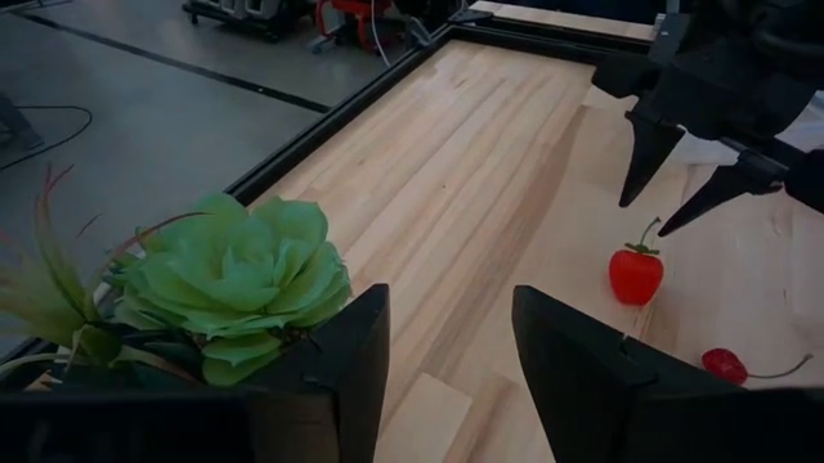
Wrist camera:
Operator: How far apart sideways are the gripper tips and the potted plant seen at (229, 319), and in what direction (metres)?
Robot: Left by 0.08 m.
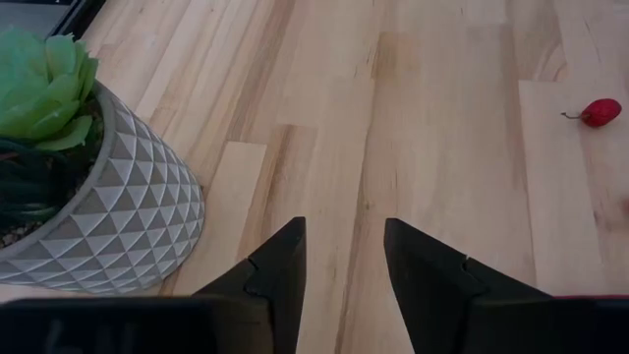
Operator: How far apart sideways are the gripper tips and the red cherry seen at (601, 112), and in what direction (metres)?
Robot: Right by 0.23 m.
